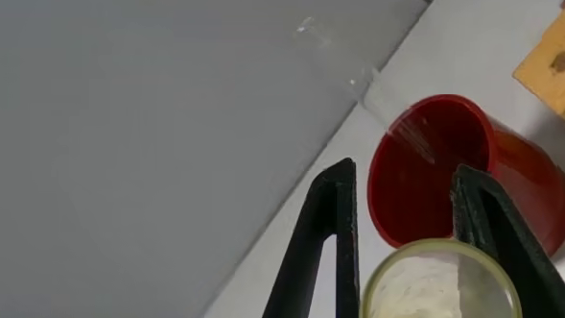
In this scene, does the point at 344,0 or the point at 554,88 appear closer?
the point at 554,88

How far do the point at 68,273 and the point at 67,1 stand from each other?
0.764ft

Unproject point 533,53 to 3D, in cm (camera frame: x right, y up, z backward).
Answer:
(11.5, 4.8, -27.4)

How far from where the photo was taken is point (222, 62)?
1.469 ft

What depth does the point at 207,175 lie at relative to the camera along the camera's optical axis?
1.659 ft

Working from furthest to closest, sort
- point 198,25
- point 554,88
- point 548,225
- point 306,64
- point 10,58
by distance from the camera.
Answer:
point 306,64
point 198,25
point 10,58
point 548,225
point 554,88

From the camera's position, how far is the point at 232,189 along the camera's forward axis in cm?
52.5

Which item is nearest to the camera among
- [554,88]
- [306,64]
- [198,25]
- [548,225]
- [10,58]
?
[554,88]

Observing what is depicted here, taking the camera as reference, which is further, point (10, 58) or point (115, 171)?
point (115, 171)

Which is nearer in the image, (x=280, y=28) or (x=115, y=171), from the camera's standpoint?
(x=280, y=28)

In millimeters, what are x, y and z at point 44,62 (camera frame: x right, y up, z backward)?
(-146, 59, -408)

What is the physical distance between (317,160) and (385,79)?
0.092 metres

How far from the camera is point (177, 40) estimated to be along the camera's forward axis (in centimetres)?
42.7

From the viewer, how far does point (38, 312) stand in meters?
0.537

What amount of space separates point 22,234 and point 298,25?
258 millimetres

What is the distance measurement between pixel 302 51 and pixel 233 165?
110mm

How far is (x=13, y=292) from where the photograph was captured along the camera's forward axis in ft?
1.688

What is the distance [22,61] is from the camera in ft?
1.322

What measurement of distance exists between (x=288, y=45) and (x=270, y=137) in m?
0.081

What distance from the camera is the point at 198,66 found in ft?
1.459

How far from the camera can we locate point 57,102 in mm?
426

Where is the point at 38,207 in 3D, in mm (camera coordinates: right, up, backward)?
(-177, -37, -473)

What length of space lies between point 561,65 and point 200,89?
0.264m
